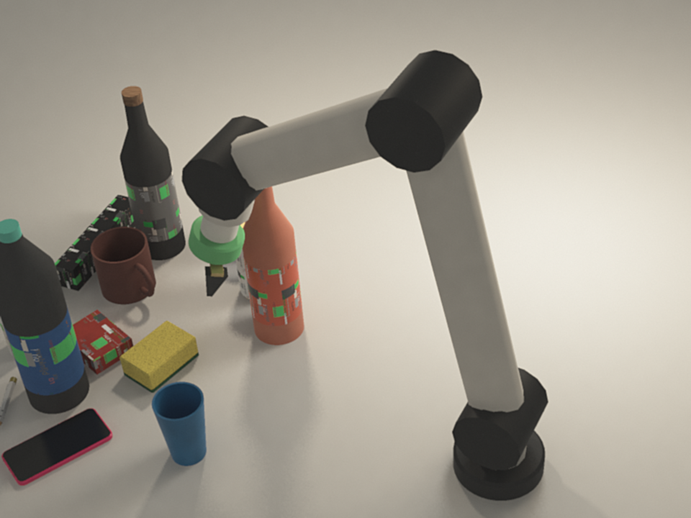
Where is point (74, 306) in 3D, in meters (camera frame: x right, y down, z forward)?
(-0.425, 0.075, 1.846)

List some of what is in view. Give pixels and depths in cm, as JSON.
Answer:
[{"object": "phone", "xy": [56, 446], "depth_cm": 162.1}, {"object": "bottle", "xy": [150, 181], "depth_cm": 181.5}]

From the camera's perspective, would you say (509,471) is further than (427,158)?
Yes

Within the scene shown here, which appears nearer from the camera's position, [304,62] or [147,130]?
[147,130]

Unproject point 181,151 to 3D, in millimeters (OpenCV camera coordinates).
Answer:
(-298, -196, 2147)

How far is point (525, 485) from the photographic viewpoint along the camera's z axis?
4.946 ft

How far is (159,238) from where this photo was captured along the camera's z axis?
1889 mm

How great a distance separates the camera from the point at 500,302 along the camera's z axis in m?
1.380

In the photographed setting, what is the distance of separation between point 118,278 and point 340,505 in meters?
0.527

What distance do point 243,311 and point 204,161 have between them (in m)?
0.452

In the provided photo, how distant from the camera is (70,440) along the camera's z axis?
64.07 inches

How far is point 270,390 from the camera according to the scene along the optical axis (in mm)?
1689

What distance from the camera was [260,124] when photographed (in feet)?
4.799

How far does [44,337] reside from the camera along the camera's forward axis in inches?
62.30

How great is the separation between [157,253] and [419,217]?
27.99 inches

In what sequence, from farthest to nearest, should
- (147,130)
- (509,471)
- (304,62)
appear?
(304,62) > (147,130) > (509,471)

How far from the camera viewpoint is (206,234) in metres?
1.525

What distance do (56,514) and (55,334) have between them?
238 millimetres
